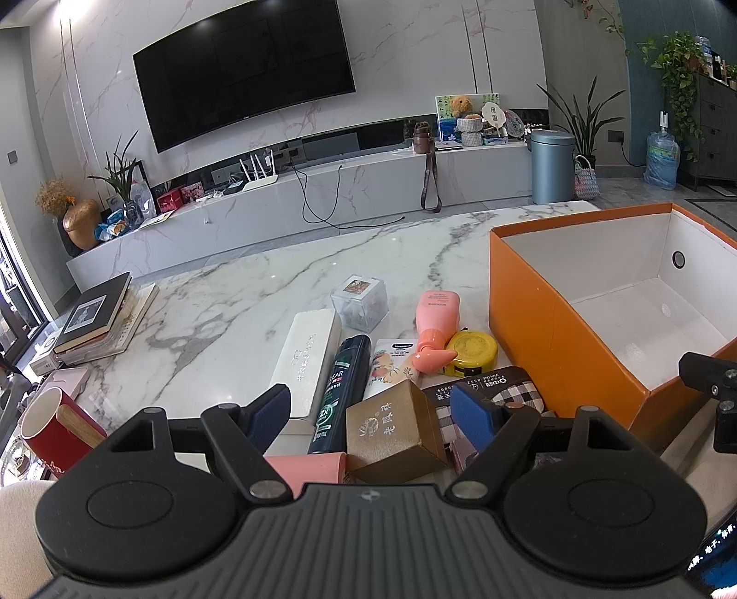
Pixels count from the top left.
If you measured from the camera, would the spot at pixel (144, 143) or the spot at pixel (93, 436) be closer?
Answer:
the spot at pixel (93, 436)
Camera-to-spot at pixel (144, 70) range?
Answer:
1.33 meters
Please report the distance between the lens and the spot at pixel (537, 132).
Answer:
1.51 meters
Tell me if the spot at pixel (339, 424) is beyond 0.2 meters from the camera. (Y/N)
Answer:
Y
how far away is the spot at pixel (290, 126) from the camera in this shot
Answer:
1.75 meters
